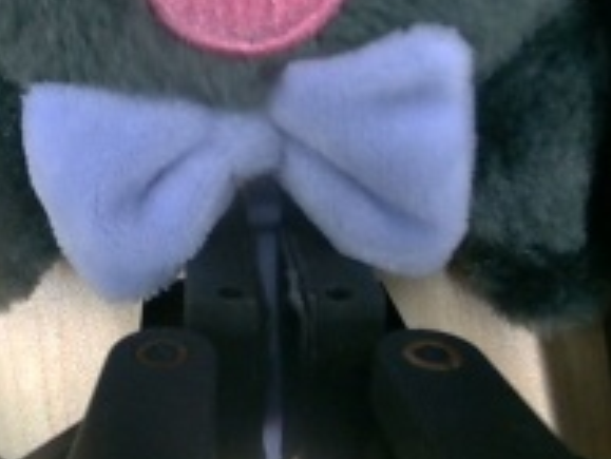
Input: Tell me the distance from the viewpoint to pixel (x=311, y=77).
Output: about 7.4 centimetres
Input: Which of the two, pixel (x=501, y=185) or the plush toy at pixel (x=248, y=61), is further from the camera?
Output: pixel (x=501, y=185)
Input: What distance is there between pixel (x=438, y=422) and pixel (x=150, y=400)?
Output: about 2.5 centimetres
